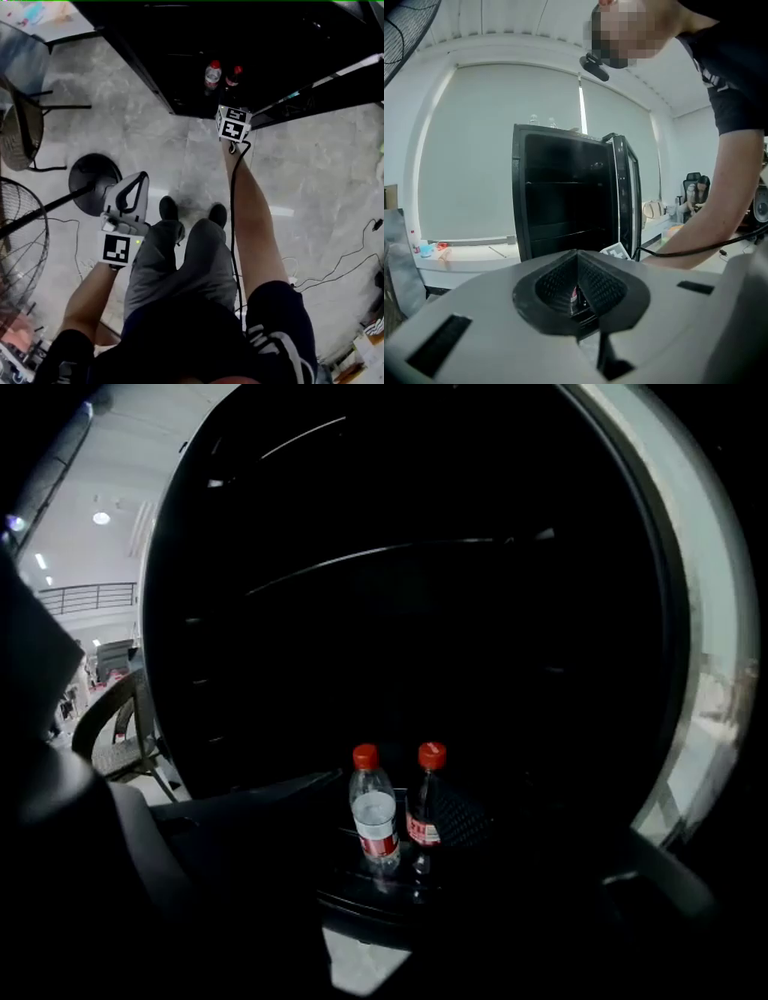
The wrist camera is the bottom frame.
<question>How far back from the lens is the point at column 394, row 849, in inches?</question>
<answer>9.6 in</answer>
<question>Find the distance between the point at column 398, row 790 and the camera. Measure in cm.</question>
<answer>40.8 cm</answer>
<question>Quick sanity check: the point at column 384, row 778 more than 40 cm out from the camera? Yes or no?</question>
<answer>no</answer>
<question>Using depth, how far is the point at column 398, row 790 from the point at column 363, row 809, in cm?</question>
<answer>21.8 cm</answer>
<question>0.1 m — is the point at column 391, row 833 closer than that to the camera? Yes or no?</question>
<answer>no</answer>
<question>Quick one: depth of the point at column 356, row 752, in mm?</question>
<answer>216 mm</answer>
